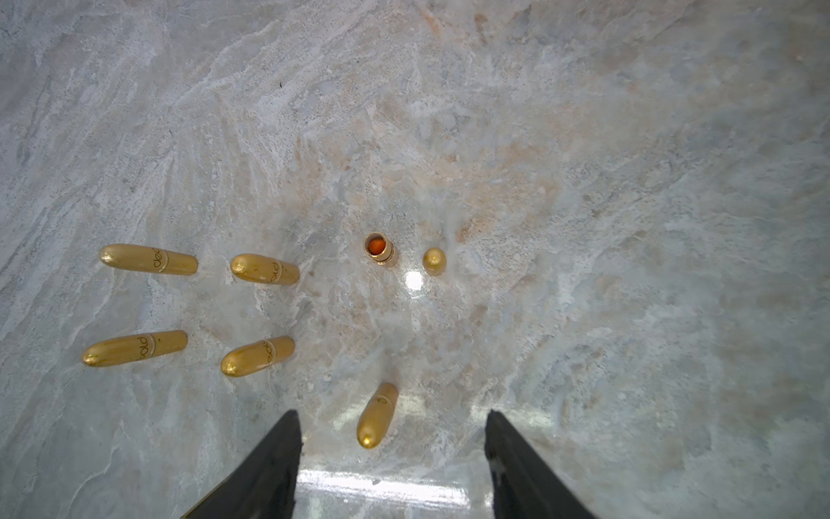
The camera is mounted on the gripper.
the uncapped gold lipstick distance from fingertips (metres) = 0.12
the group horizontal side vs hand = left
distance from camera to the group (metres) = 0.21
